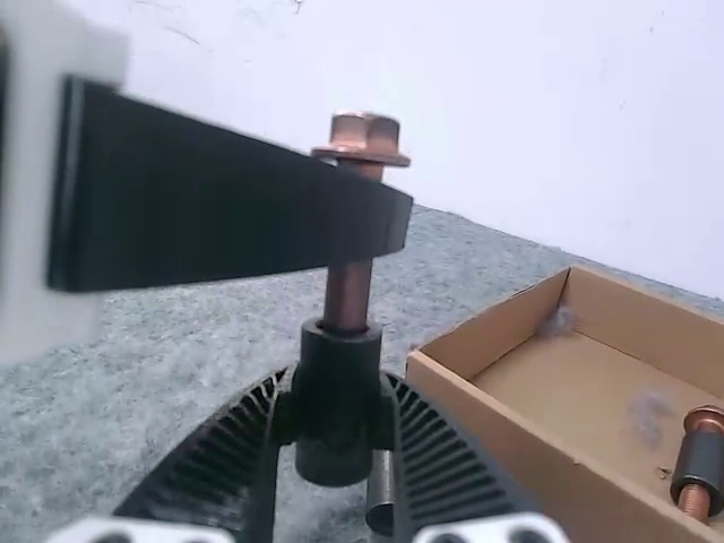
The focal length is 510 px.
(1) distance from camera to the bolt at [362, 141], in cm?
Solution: 9.8 cm
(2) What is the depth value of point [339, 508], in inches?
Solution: 7.5 in
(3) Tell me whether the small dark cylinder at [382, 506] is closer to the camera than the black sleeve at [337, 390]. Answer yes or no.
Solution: no
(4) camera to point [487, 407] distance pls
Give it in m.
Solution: 0.189 m
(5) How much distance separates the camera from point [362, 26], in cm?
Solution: 50.4 cm
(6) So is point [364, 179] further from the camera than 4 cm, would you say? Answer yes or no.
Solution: yes
